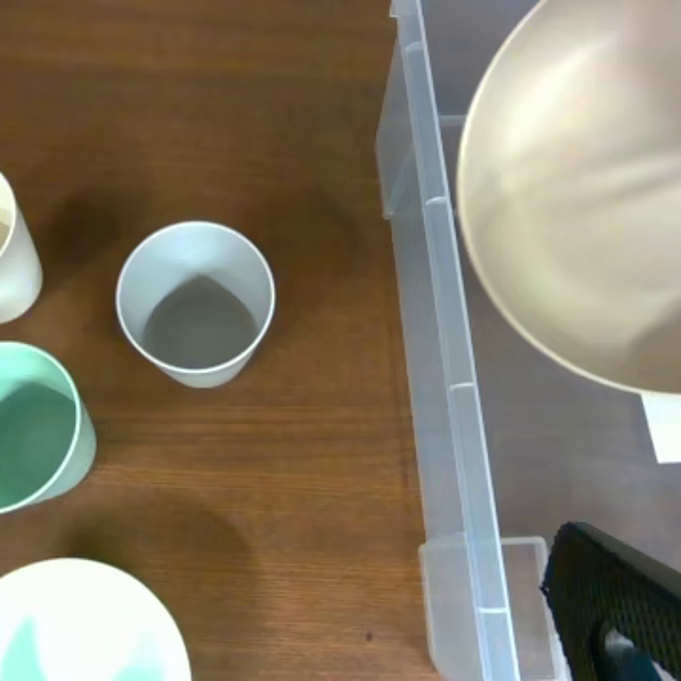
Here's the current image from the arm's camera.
If a person looks straight into the lens, is the mint cup seen at (0, 426) on their right side relative to the grey cup seen at (195, 301)? -> Yes
If the image's left-right axis were kept as is, which side of the mint cup seen at (0, 426) would the grey cup seen at (195, 301) be on: left or right? -> Right
